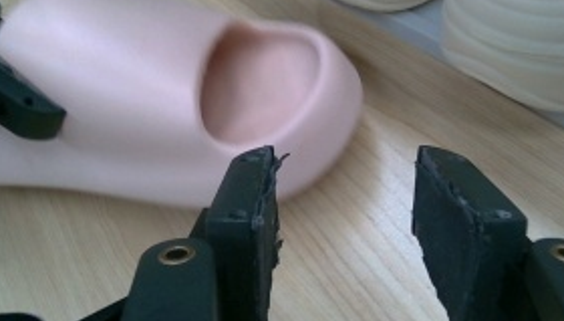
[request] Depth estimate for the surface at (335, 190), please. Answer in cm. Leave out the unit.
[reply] 19.7
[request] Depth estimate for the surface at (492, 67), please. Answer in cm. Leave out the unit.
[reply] 16.1
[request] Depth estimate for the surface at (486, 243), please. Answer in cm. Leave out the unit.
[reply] 7.1
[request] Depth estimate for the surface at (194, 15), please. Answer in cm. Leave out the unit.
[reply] 20.3
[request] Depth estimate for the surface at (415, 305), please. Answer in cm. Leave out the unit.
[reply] 16.2
